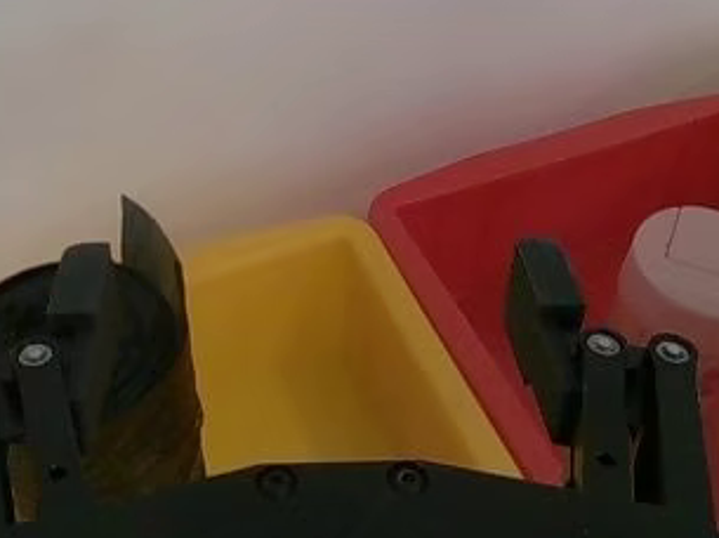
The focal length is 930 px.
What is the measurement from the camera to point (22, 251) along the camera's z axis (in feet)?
1.127

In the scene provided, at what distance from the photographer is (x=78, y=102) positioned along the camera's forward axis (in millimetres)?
309

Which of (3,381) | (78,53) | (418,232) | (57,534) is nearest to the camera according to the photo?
(57,534)

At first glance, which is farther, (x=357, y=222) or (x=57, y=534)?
(x=357, y=222)

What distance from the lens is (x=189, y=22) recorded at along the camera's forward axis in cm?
30.8

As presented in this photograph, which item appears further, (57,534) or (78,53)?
(78,53)

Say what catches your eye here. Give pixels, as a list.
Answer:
- roll (121, 397)

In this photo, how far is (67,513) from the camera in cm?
10.7

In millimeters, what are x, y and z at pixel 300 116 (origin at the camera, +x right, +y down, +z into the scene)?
(-23, -59, 358)

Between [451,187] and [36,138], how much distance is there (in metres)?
0.161

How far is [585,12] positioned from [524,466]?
0.201 meters

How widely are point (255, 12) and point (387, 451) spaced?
173mm

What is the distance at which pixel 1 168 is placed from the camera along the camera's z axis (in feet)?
1.027

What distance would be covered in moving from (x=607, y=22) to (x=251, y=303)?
200 millimetres

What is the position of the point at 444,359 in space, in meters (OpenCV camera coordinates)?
(0.028, 0.030, 0.322)

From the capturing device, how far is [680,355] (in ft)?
0.483

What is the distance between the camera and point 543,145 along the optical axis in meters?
0.393

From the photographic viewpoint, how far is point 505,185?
381mm
